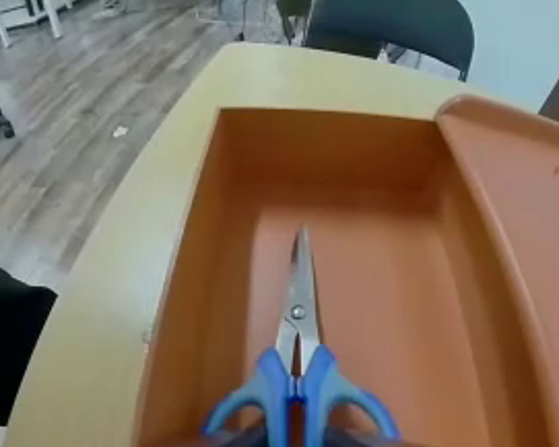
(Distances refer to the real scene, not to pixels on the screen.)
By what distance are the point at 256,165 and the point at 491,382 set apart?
0.18 meters

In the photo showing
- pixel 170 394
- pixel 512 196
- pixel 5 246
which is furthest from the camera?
pixel 5 246

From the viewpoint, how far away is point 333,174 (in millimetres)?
201

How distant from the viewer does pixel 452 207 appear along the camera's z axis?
0.17 m

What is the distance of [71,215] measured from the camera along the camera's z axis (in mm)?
1160

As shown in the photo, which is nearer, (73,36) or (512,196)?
(512,196)

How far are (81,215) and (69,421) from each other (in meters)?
1.27

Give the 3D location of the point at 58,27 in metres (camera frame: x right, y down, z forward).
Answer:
(-2.241, -2.086, 2.677)

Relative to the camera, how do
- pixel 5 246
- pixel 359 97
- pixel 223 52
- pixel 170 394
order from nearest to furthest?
1. pixel 170 394
2. pixel 359 97
3. pixel 223 52
4. pixel 5 246

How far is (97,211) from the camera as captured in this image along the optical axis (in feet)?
3.87

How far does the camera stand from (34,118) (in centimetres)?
165.4

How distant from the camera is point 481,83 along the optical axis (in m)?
0.93

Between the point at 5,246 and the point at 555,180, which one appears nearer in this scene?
the point at 555,180

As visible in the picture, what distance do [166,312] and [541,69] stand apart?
95.1cm

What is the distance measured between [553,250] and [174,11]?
12.927 ft

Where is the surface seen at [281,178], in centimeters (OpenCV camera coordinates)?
(0.1, -3.0, 20.4)

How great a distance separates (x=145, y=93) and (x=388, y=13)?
5.023ft

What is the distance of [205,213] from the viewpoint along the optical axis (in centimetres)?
14.8

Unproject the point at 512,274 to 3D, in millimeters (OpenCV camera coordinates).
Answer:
(89, 17, 101)

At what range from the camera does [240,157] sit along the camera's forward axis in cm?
19.4

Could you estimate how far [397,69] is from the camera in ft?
1.31

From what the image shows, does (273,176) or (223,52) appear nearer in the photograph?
(273,176)

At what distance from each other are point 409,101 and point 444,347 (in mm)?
288
